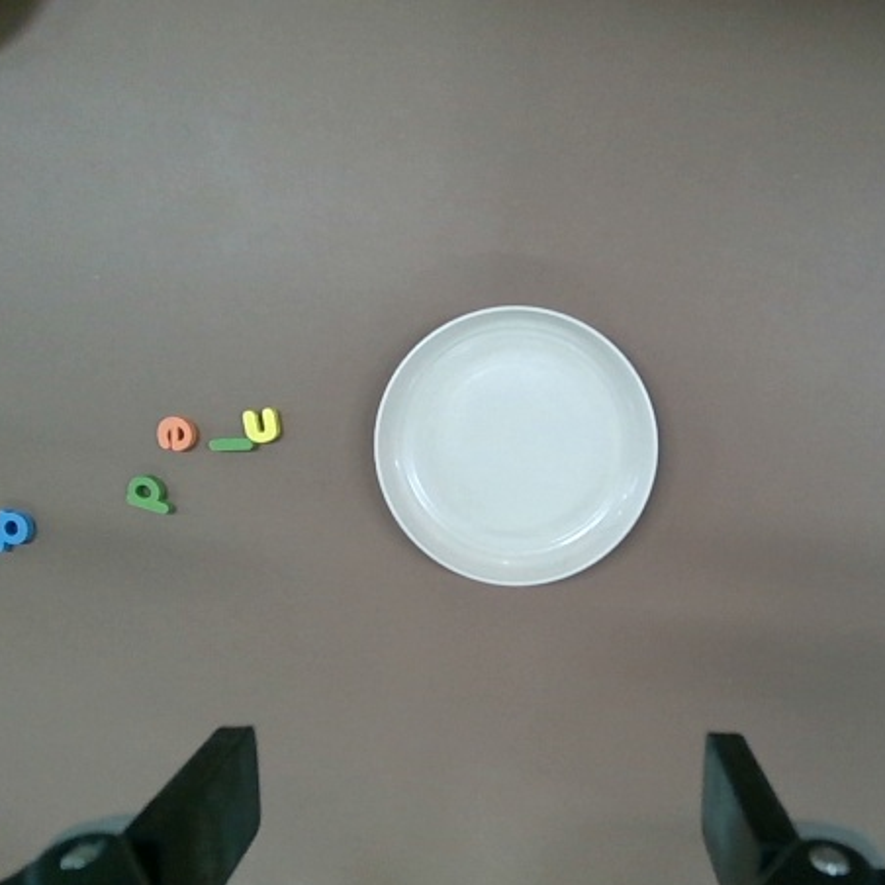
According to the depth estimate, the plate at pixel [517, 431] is 55 centimetres from the camera.
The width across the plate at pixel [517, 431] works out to 20 centimetres.
